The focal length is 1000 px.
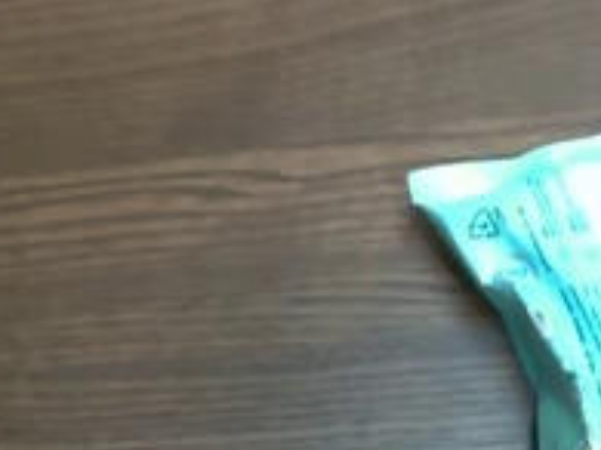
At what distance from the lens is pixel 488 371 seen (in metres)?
0.292

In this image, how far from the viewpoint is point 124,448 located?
11.65 inches

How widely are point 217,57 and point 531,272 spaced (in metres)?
0.148

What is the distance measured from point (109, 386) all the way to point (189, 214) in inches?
2.50

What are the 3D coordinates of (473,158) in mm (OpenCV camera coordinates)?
(55, -21, 327)

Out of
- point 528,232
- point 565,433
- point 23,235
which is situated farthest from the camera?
point 23,235

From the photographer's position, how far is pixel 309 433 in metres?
0.290

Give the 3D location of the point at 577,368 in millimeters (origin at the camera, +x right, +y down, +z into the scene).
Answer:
(70, 37, 253)

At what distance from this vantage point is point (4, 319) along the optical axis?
0.323 meters

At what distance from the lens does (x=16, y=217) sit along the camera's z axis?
34.1cm

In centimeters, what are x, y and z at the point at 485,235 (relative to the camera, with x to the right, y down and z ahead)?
(5.2, 0.3, 28.4)

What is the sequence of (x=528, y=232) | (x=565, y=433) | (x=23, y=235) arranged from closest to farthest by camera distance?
1. (x=565, y=433)
2. (x=528, y=232)
3. (x=23, y=235)

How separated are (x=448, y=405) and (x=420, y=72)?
0.118m

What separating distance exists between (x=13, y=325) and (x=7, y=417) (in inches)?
1.24

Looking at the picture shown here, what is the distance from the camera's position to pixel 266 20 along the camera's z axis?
367 mm

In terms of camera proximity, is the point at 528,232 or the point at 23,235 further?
the point at 23,235

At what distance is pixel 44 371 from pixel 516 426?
14.6cm

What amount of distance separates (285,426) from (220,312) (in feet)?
0.142

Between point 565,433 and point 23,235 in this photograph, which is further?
point 23,235

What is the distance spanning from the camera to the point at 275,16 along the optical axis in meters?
0.367

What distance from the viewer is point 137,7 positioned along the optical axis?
379 millimetres

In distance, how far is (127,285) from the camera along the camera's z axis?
323mm
